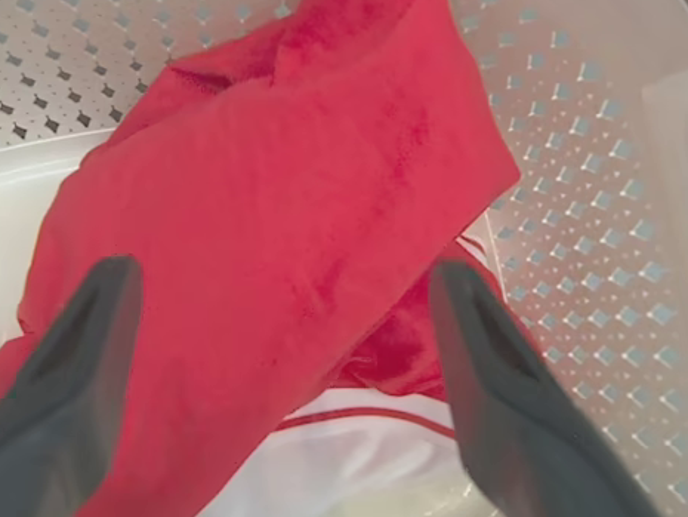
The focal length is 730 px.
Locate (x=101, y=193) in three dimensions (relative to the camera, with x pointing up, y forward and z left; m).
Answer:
(0.017, 0.190, 0.064)

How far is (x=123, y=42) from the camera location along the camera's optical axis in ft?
0.662

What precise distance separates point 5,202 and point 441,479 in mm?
184

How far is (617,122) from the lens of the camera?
177 millimetres

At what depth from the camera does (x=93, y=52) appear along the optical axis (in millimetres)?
205

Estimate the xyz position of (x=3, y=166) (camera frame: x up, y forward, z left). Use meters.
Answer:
(0.032, 0.253, 0.122)

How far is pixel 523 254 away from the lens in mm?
231

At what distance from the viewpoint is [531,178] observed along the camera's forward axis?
216 millimetres

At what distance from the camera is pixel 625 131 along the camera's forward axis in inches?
6.95

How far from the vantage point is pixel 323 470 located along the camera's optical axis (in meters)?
0.264

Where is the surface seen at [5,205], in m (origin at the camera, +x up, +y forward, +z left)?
(0.019, 0.259, 0.124)

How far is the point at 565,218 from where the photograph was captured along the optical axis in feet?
0.679

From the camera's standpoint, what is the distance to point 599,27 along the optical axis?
16.8 centimetres
